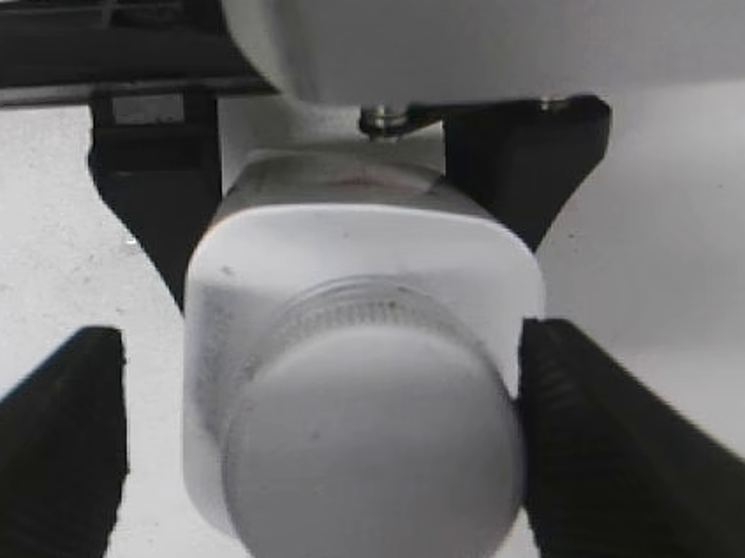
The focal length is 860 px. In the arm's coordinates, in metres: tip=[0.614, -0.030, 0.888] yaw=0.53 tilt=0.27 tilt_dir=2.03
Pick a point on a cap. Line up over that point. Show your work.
Cap: at (370, 477)
Where the gripper would land: (324, 390)
Error right in the image ≈ 0.006 m
Error up in the image ≈ -0.004 m
Image right, in the arm's axes = (cos(yaw), sin(yaw)) = (cos(0.53), sin(0.53)) = (0.863, 0.506)
Image up, in the arm's axes = (-sin(yaw), cos(yaw)) = (-0.506, 0.863)
Move = error right * image right + error up * image up = 0.006 * (0.863, 0.506) + (-0.004) * (-0.506, 0.863) = (0.007, 0.000) m
New position = tip + move = (0.614, -0.030) + (0.007, 0.000) = (0.621, -0.030) m
Distance to move = sqrt(0.007^2 + 0.000^2) = 0.007 m
Lined up before moving (within 0.02 m)? 0.007 < 0.02, so yes
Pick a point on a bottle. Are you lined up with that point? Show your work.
Bottle: at (363, 259)
Where the gripper would land: (324, 390)
Error right in the image ≈ 0.007 m
Error up in the image ≈ 0.017 m
Image right, in the arm's axes = (cos(yaw), sin(yaw)) = (cos(0.53), sin(0.53)) = (0.863, 0.506)
Image up, in the arm's axes = (-sin(yaw), cos(yaw)) = (-0.506, 0.863)
Move = error right * image right + error up * image up = 0.007 * (0.863, 0.506) + 0.017 * (-0.506, 0.863) = (-0.003, 0.018) m
New position = tip + move = (0.614, -0.030) + (-0.003, 0.018) = (0.611, -0.012) m
Distance to move = sqrt((-0.003)^2 + 0.018^2) = 0.018 m
Lined up (within 0.02 m)? 0.018 < 0.02, so yes
